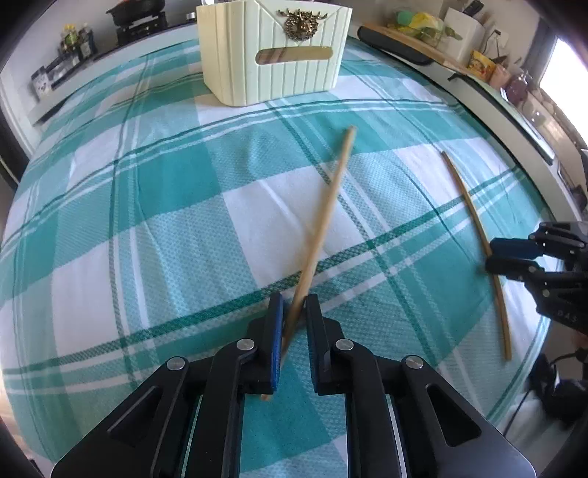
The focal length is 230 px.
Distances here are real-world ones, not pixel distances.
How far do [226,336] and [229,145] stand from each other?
153 millimetres

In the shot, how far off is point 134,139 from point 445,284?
317 mm

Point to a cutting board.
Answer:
[404,40]

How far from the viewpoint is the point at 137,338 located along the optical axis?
104 millimetres

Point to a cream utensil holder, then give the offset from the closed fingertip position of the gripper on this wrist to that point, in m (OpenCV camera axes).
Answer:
(272, 70), offset (-0.020, -0.217, 0.057)

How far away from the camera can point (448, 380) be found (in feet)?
0.340

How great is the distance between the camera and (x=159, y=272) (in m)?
0.125

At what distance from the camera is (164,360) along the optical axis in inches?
4.00

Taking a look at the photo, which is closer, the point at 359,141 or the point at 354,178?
the point at 354,178

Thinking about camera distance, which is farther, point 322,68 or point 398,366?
point 322,68

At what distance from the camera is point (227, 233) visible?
142mm

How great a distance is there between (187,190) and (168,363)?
12.8cm

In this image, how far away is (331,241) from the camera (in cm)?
14.4

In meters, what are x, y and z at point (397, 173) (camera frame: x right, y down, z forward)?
(0.095, -0.063, 0.183)

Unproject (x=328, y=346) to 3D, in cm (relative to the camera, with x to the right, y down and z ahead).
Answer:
(1.3, 3.7, 7.6)

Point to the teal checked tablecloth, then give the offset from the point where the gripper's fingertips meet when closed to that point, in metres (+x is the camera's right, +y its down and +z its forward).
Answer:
[154, 206], offset (-0.103, -0.063, 0.016)

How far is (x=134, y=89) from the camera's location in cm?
24.4

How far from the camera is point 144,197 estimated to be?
0.150 metres

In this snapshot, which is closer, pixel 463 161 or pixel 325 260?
pixel 325 260

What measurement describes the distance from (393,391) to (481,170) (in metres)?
0.305
